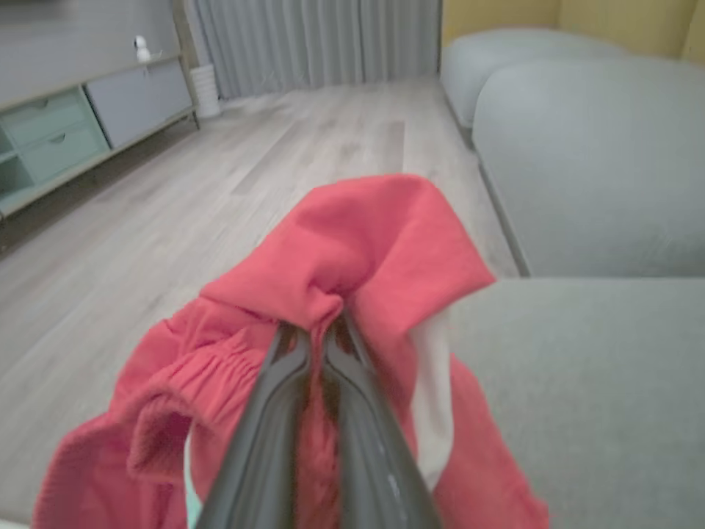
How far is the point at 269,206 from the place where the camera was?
1368 mm

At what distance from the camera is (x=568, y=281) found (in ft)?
1.069

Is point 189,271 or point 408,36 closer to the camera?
point 189,271

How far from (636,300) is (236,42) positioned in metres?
3.752

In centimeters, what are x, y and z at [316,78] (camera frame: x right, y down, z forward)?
(-33.3, -168.6, 329.5)

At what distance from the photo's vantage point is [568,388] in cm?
22.9

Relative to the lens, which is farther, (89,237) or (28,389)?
(89,237)

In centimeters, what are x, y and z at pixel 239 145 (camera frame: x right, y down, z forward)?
(-66.7, -70.7, 209.7)

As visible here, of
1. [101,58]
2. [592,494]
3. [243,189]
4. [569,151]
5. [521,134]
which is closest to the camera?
[592,494]

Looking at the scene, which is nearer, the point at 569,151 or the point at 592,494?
the point at 592,494

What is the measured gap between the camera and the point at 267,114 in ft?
8.743

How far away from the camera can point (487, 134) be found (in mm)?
1137

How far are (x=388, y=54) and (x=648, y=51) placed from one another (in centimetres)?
221.7

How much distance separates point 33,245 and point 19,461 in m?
1.089

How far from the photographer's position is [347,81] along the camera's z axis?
3.280m

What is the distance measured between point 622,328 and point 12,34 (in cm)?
248.4

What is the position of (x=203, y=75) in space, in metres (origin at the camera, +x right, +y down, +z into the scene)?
(-1.120, -1.425, 2.632)

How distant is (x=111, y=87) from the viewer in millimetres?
1699

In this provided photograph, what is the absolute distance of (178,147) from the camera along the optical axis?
2228 mm

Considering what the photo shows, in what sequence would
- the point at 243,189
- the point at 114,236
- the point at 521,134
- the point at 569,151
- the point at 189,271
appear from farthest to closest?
the point at 243,189
the point at 114,236
the point at 189,271
the point at 521,134
the point at 569,151

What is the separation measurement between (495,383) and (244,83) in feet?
12.378

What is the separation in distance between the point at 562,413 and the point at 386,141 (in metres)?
1.769

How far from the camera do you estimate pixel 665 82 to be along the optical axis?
835mm
